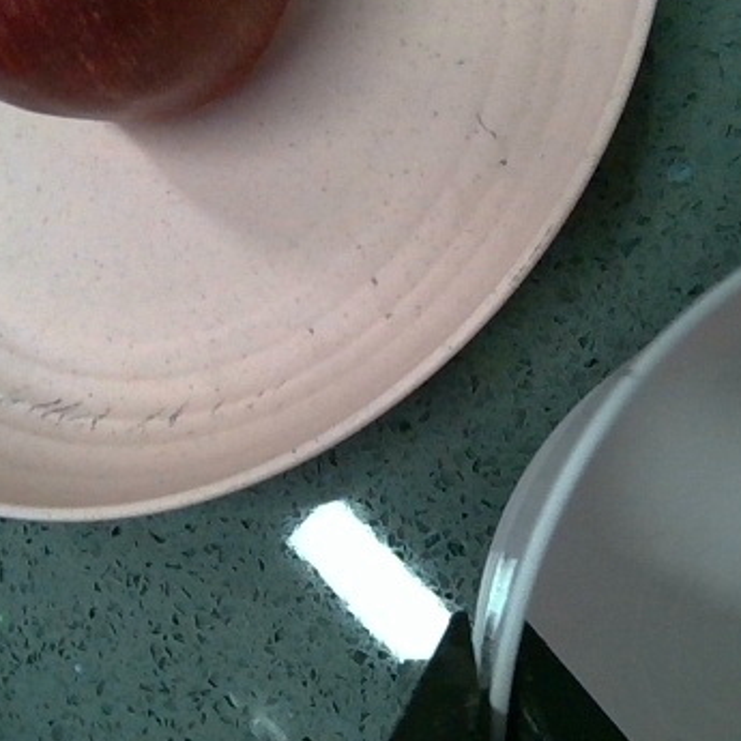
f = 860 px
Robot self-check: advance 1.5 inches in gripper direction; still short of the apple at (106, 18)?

Yes

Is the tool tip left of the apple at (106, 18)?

No

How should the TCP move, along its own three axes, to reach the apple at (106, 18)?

Left by 2.2 inches, up by 2.4 inches and forward by 3.1 inches

